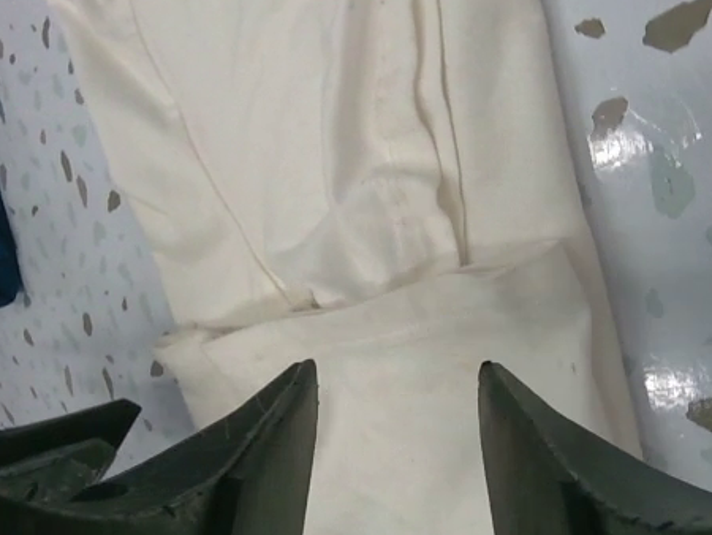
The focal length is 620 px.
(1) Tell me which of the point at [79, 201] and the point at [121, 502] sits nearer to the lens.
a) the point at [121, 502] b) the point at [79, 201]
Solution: a)
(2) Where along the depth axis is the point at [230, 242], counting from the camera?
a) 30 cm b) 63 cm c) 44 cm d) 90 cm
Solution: a)
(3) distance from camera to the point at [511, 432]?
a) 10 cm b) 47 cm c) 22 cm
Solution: a)
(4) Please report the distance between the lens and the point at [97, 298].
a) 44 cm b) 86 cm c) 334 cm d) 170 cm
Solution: a)
